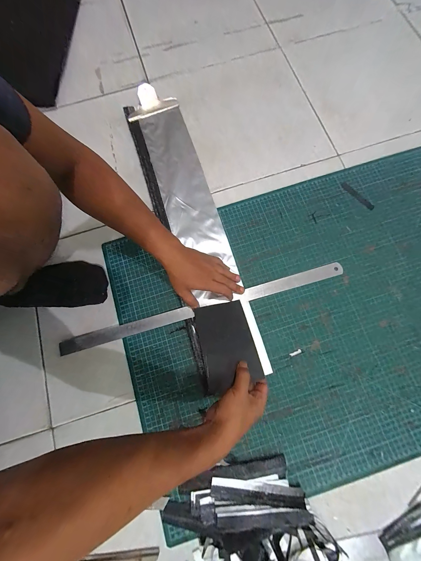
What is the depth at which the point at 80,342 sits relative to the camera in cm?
43.7

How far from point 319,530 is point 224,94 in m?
1.013

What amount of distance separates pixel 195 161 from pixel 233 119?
172mm

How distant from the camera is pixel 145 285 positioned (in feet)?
1.557

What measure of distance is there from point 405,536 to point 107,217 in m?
0.745

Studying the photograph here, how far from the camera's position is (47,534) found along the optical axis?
0.179 metres

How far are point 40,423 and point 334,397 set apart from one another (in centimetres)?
58.0

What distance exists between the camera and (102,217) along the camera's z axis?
1.151ft

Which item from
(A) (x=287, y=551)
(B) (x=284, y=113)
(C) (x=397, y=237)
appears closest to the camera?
(A) (x=287, y=551)

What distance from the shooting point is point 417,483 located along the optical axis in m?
0.384

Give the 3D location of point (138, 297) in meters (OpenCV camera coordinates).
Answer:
(-0.160, 0.039, 0.468)

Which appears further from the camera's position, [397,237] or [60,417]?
[397,237]

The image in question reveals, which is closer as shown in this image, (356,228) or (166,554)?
(166,554)

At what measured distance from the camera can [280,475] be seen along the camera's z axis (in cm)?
38.8

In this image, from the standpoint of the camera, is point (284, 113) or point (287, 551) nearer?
point (287, 551)

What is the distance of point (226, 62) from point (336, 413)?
0.938m

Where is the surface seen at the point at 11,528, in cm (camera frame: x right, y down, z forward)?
(-16.3, 20.3, 17.2)

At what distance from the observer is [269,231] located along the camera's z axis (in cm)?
49.6

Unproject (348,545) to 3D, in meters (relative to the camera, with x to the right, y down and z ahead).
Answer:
(0.240, 0.460, 0.364)

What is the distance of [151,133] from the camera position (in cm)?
55.9

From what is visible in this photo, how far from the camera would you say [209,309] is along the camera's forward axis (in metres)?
0.446

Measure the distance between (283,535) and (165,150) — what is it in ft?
2.771

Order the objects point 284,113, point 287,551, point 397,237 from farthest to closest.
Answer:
1. point 284,113
2. point 397,237
3. point 287,551
